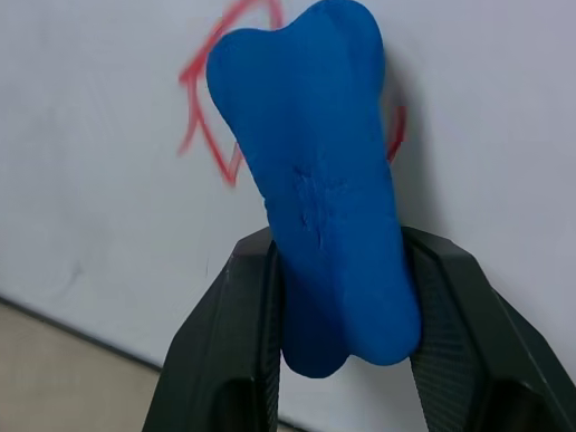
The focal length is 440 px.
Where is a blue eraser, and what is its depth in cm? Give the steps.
Position in the image: (295, 89)
Edges: (287, 27), (353, 353)
Apparent size = √((353 − 287)² + (353 − 27)²) = 333 px
Actual size ≈ 6.3 cm
Depth = focal length × actual size ÷ apparent size = 440 × 6.3 ÷ 333 = 8.3 cm
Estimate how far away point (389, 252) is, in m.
0.079
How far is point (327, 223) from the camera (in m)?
0.080
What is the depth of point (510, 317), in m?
0.067
